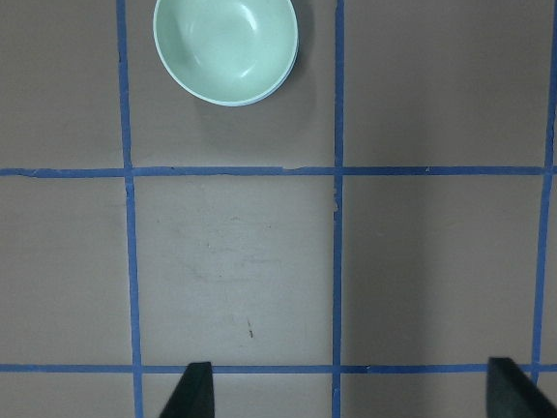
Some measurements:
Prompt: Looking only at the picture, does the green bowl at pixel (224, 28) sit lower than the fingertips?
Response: no

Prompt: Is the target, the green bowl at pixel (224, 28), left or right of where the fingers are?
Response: left

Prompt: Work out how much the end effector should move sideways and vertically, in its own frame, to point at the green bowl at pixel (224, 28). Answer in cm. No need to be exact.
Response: 11 centimetres to the left, 22 centimetres up

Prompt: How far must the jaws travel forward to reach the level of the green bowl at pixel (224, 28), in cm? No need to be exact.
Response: 35 centimetres

